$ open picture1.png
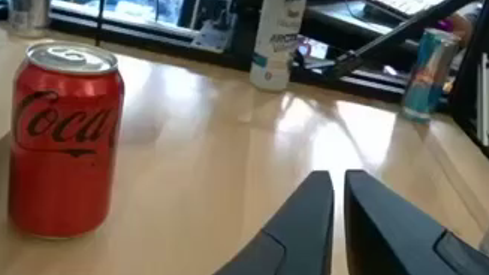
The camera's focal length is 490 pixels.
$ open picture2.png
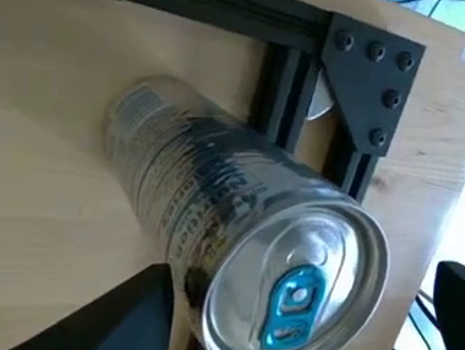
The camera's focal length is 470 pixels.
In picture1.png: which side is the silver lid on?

left

